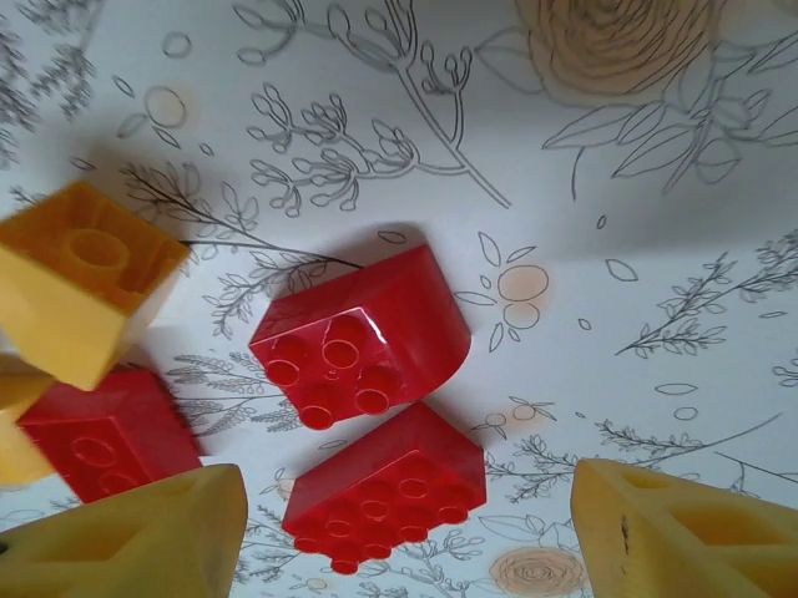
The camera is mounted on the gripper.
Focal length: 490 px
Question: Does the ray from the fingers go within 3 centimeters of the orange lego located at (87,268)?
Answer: no

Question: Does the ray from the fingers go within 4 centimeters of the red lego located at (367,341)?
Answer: yes

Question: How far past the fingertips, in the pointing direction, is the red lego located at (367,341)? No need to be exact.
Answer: 3 centimeters

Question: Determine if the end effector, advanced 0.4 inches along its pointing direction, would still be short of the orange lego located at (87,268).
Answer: yes

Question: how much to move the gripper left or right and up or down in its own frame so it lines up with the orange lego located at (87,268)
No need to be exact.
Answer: 7 centimeters to the left; 3 centimeters up

